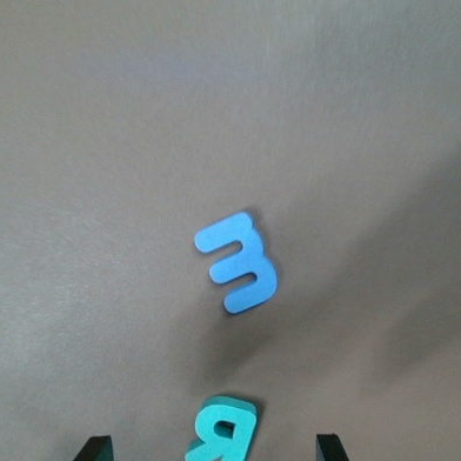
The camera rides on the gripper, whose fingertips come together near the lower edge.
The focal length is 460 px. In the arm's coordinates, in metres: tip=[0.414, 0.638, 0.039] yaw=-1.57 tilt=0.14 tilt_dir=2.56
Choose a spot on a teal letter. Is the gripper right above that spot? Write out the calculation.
Teal letter: at (225, 420)
Spot straight below the gripper: (225, 401)
Gap right in the picture ≈ 0.000 m
Gap up in the picture ≈ -0.009 m
Picture right, in the arm's axes = (cos(yaw), sin(yaw)) = (cos(-1.57), sin(-1.57)) = (0.001, -1.000)
Picture up, in the arm's axes = (-sin(yaw), cos(yaw)) = (1.000, 0.001)
Move = gap right × picture right + gap up × picture up = 0.000 × (0.001, -1.000) + (-0.009) × (1.000, 0.001) = (-0.009, 0.000) m
Goal = tip + move = (0.414, 0.638) + (-0.009, 0.000) = (0.405, 0.638) m
Distance to move = √((-0.009)² + 0.000²) = 0.009 m
Lined up (within 0.02 m)? 0.009 < 0.02, so yes
